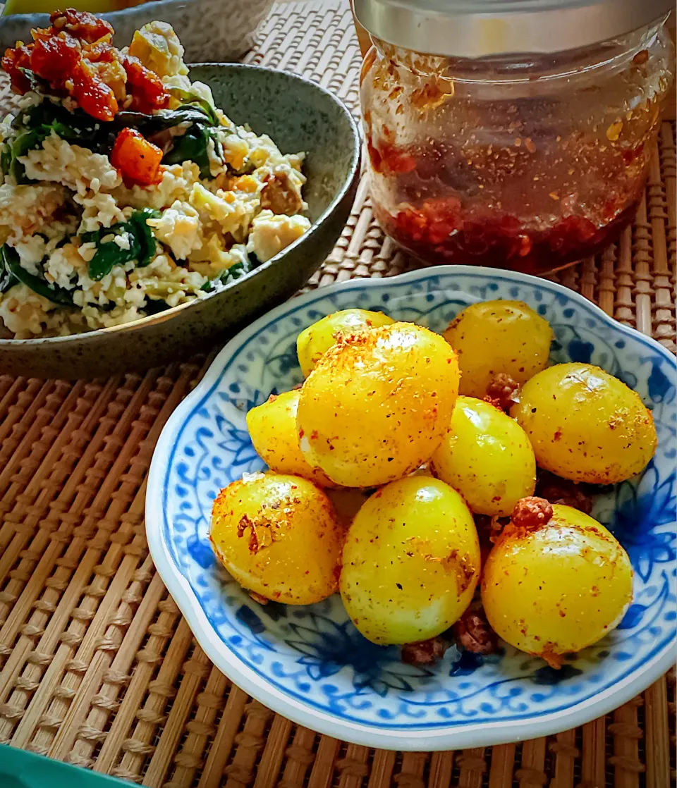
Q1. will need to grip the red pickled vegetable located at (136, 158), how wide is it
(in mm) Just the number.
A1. 11

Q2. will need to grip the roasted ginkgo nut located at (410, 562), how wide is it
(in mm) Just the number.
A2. 19

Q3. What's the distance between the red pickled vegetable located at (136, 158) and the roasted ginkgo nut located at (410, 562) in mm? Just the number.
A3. 91

